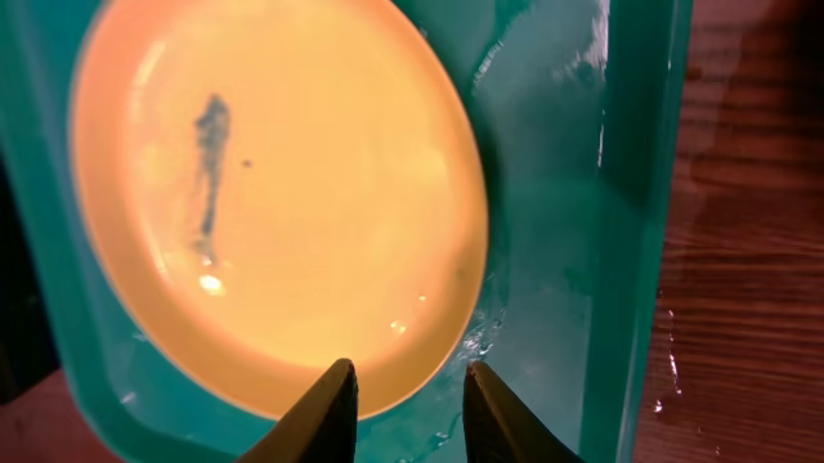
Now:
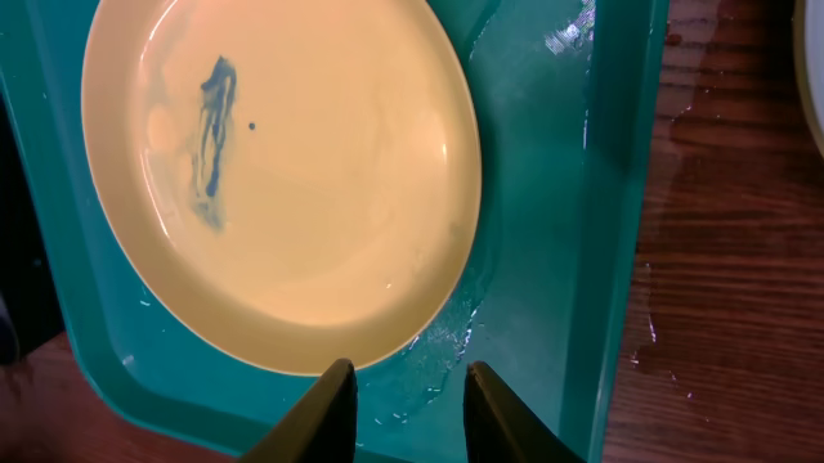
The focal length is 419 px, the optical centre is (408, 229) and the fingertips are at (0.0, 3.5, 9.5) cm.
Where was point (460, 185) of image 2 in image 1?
[465, 226]
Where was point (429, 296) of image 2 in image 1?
[435, 339]
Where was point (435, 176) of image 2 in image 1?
[439, 216]
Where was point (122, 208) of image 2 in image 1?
[116, 243]
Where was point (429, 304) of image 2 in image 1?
[436, 349]
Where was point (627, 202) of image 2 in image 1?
[647, 246]
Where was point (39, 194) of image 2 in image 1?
[32, 231]
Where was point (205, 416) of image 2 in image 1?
[207, 456]
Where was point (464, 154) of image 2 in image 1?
[468, 194]
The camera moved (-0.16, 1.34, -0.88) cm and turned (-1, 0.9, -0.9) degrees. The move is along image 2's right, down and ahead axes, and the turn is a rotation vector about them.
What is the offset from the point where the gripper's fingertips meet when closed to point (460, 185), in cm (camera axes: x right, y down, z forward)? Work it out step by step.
Same point in image 1: (465, 226)
Lens distortion: small
With the camera's turn undone = (465, 226) rotated by (1, -0.9, 0.9) degrees = (458, 220)
Parallax in y = 220 - 185 = 35 px
Pixels from centre = 220 - 229 = -9 px
Depth = (focal length · move down - pixels from centre · move ahead) / parallax = (419 · 1.34 - (-9) · (-0.88)) / 35 = (561.46 - 7.92) / 35 = 553.54 / 35 = 15.8 cm
Right of the camera = (x - centre x) · depth / focal length = (460 - 408) · 15.8 / 419 = 2.0 cm
Down from the camera = (y - centre y) · depth / focal length = (185 - 229) · 15.8 / 419 = -1.7 cm
Offset = (right, down, depth) - fingertips = (2.0, -1.7, 15.8) - (0.0, 3.5, 9.5) = (2.0, -5.2, 6.3) cm
Would the fingertips close on that exact spot? no
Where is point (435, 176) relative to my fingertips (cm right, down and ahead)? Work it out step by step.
Same point in image 1: (439, 216)
Lens distortion: small
With the camera's turn undone = (439, 216) rotated by (1, -0.9, 0.9) degrees = (433, 209)
Parallax in y = 209 - 176 = 33 px
Pixels from centre = 209 - 229 = -20 px
Depth = (focal length · move down - pixels from centre · move ahead) / parallax = (419 · 1.34 - (-20) · (-0.88)) / 33 = (561.46 - 17.6) / 33 = 543.86 / 33 = 16.5 cm
Right of the camera = (x - centre x) · depth / focal length = (435 - 408) · 16.5 / 419 = 1.1 cm
Down from the camera = (y - centre y) · depth / focal length = (176 - 229) · 16.5 / 419 = -2.1 cm
Offset = (right, down, depth) - fingertips = (1.1, -2.1, 16.5) - (0.0, 3.5, 9.5) = (1.1, -5.6, 7.0) cm
Would the fingertips close on that exact spot? no
